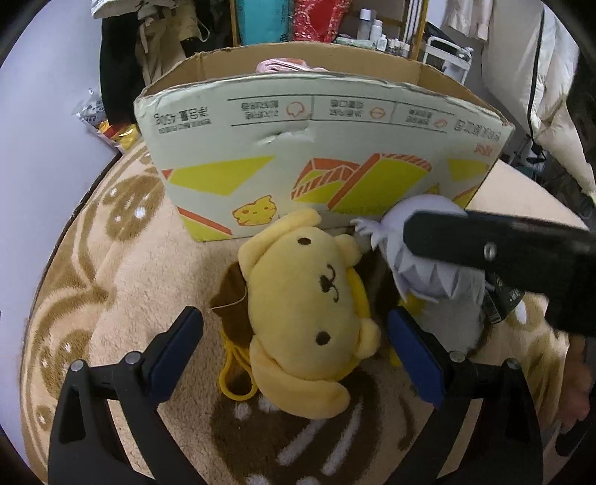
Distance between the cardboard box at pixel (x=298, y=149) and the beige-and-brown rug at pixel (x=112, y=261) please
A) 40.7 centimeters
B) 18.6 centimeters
B)
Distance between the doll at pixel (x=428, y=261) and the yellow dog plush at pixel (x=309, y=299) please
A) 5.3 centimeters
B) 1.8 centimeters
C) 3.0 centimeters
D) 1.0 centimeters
A)
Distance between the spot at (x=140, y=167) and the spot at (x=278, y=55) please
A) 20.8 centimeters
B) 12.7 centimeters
A)
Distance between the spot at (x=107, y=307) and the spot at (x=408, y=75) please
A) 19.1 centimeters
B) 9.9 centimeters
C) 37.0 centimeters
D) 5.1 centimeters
C)
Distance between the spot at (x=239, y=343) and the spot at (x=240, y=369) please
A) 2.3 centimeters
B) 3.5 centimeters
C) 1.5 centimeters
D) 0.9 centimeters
B)
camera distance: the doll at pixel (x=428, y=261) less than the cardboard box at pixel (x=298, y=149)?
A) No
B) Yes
B)
